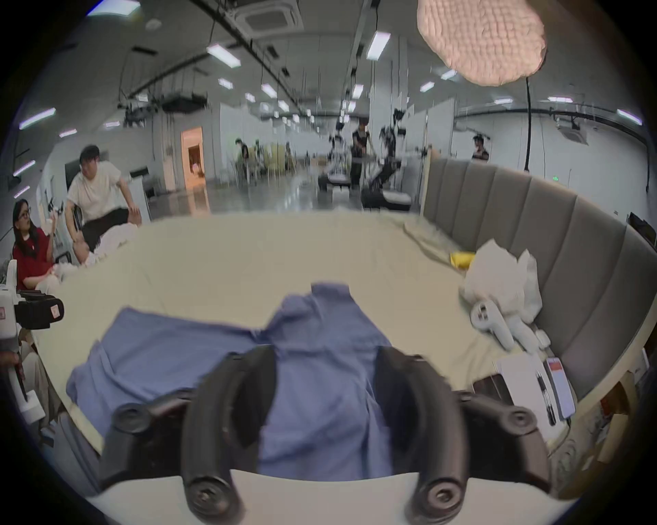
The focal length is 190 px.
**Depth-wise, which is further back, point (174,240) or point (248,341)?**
It's point (174,240).

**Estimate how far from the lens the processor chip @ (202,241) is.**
I can't spot any processor chip.

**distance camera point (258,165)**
It's 219.4 in away.

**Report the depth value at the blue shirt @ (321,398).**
Around 9.3 in.

